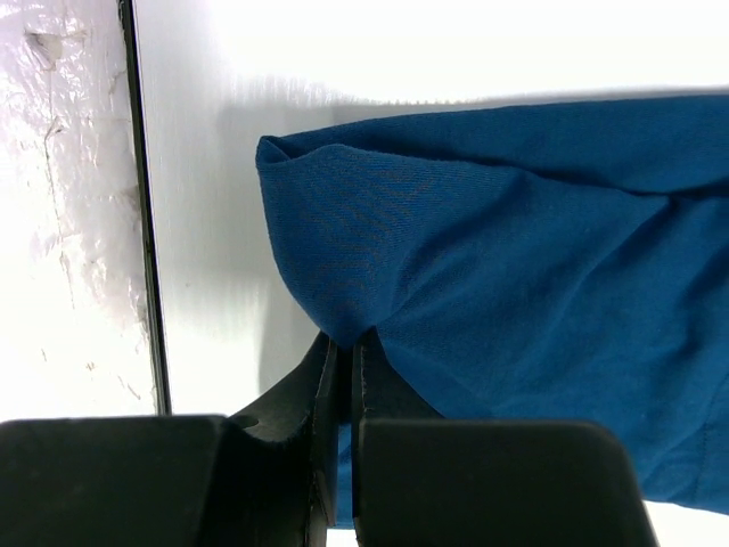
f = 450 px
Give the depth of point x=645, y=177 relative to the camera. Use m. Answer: 0.156 m
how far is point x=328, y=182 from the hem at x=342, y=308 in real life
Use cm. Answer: 3.7 cm
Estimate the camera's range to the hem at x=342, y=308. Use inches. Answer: 5.2 in
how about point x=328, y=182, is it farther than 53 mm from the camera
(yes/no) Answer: yes
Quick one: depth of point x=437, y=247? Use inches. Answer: 5.8 in
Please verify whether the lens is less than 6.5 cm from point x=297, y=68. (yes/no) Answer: no
